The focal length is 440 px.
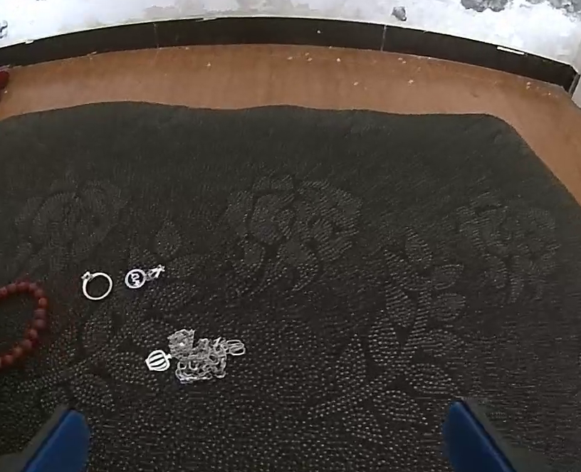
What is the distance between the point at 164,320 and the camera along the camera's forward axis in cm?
23.9

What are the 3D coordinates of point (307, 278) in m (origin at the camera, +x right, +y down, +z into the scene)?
(0.011, 0.026, 0.262)

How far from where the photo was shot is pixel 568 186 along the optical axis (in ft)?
3.466

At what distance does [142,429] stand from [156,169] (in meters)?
0.197

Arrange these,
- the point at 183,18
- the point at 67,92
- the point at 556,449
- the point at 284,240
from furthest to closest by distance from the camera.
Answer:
the point at 183,18 > the point at 67,92 > the point at 284,240 > the point at 556,449

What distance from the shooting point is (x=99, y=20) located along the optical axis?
51.95 inches

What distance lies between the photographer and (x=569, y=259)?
287 millimetres

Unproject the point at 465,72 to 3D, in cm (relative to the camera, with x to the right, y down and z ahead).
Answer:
(62.5, -59.6, 141.0)

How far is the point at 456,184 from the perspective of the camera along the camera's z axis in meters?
0.330

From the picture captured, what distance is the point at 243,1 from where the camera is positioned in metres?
1.318

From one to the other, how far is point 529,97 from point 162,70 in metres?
1.263

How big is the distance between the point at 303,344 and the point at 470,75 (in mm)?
1481

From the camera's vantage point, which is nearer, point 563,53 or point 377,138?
point 377,138

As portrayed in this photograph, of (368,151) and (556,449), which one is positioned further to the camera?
(368,151)

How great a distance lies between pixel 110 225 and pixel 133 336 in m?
0.091

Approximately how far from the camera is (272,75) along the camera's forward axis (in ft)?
4.226

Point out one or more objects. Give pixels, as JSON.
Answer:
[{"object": "chain", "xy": [198, 357]}, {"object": "bracelet", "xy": [19, 329]}]

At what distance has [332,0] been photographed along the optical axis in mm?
1314
